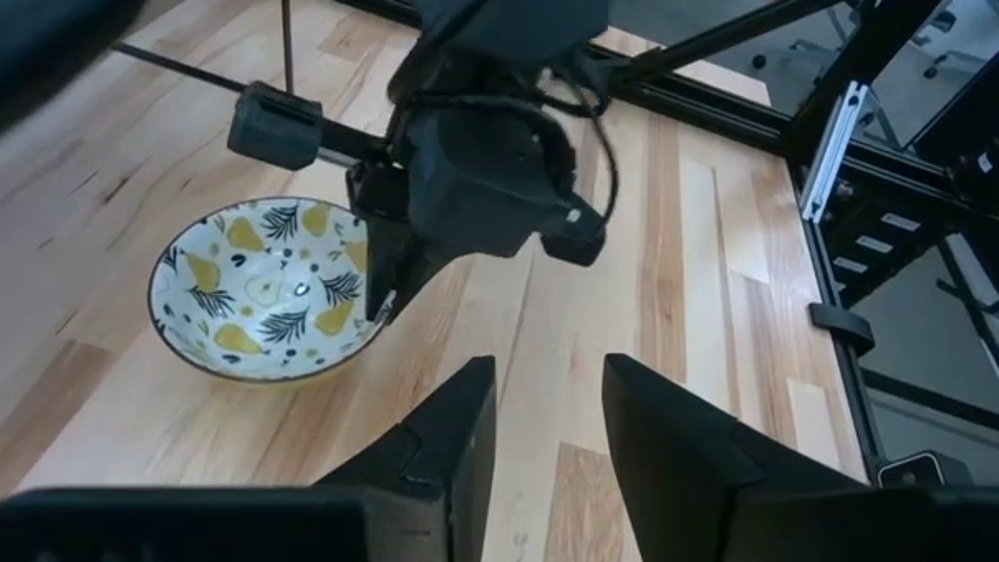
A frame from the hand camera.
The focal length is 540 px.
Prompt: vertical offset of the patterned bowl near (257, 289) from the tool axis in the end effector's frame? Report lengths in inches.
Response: 2.2 in down

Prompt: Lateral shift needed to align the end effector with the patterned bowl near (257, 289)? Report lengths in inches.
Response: 6.4 in to the left

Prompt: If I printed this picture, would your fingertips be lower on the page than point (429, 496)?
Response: no

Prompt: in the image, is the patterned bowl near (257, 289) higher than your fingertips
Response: yes

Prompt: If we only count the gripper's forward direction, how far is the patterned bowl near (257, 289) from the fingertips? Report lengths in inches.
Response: 8.2 in

